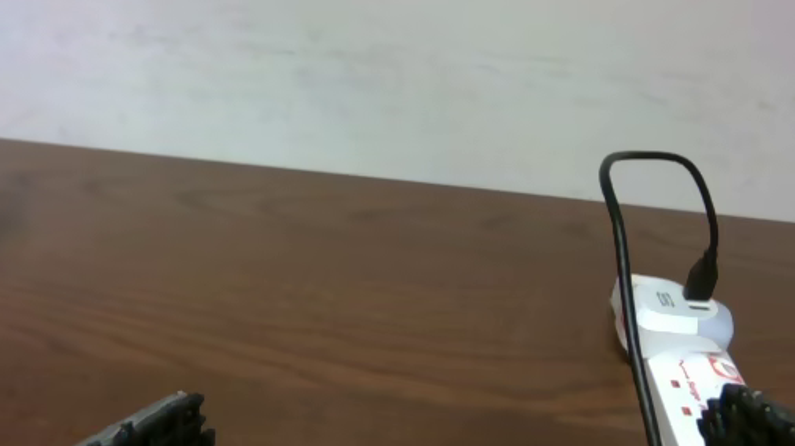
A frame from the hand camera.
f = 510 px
In the image, the sideways direction away from the black plug for the gripper is left.
For the white adapter to be centred across the width of the image, it must move to the left.
